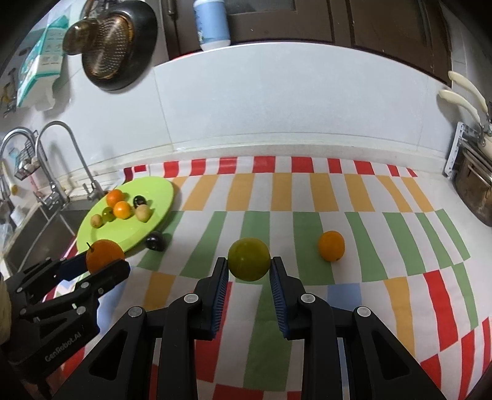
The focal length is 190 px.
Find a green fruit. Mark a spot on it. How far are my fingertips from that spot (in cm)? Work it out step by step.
Where the fingertips would meet: pixel (250, 264), depth ≈ 12.9 cm
Green fruit: pixel (248, 256), depth ≈ 10.9 cm
Forward = object depth − fingertip depth = 10.9 − 12.9 = -2.0 cm
Right of the fingertips ≈ -0.1 cm
Down from the fingertips ≈ -1.1 cm
Total distance = √(forward² + right² + down²) = √((-2.0)² + (-0.1)² + (-1.1)²) = 2.3 cm
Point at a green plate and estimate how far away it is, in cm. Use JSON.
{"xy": [127, 232], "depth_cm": 26.2}
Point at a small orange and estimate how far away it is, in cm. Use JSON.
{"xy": [122, 210], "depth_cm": 27.6}
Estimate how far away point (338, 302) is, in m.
0.160
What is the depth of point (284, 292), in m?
0.080
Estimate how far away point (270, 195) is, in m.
0.300
